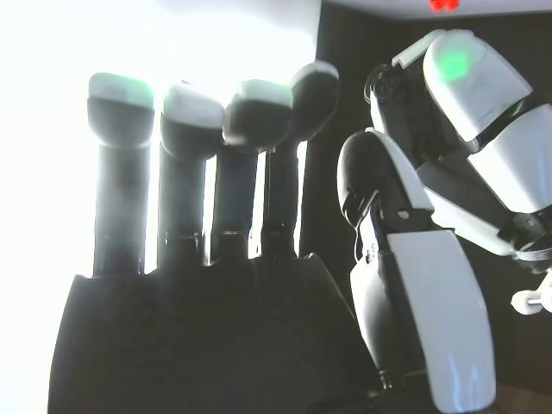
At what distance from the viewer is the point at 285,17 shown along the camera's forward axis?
422 millimetres

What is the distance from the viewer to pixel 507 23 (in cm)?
39.9

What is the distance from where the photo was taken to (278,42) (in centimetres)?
43.2

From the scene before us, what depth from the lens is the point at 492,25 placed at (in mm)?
410

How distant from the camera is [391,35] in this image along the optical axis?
1.632 feet

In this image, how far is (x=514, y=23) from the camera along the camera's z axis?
394 mm
